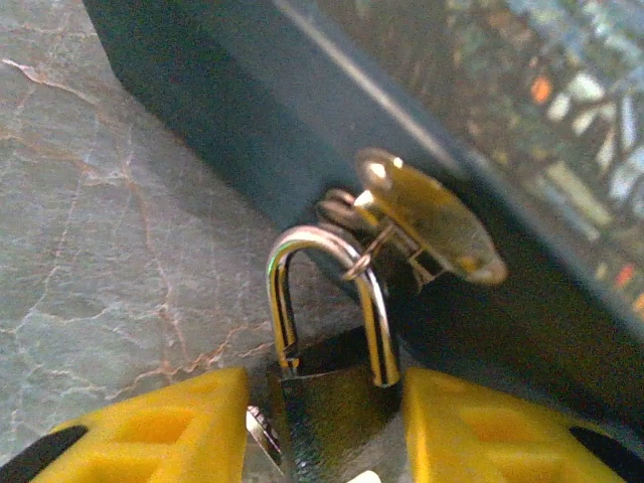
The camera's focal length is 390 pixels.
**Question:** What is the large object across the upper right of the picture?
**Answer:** A dark box with a picture on top

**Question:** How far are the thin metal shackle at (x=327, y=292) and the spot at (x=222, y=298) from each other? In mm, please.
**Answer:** 28 millimeters

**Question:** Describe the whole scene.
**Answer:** A dark box with a colourful picture on its top sits on a grey, marble-patterned surface. A brass-coloured metal clasp is fixed to its side, and a black padlock with a shiny shackle is next to it. Two yellow gripper fingers reach in from the bottom on either side of the padlock.

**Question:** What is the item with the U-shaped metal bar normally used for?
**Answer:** Locking things shut

